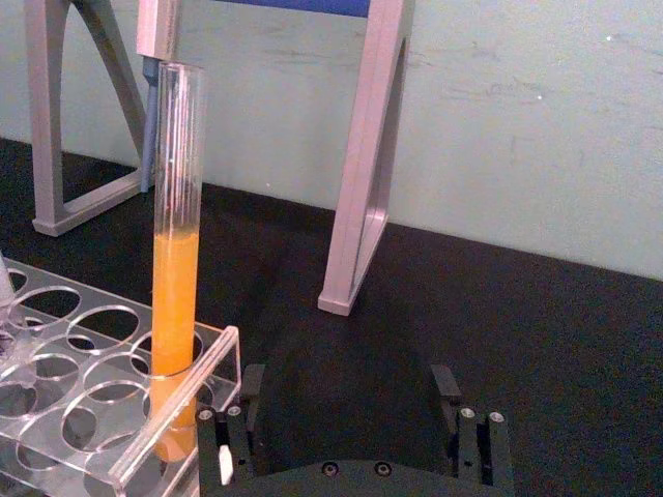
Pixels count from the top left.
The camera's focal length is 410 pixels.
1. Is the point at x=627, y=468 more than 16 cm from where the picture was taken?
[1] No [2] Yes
[2]
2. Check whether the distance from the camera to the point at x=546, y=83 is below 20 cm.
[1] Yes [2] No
[2]
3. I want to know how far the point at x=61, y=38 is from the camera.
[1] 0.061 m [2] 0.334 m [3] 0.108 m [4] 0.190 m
[2]
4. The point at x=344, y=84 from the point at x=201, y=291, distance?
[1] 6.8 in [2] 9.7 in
[2]
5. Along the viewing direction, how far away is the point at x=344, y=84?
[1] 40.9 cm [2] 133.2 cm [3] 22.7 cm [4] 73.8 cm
[1]
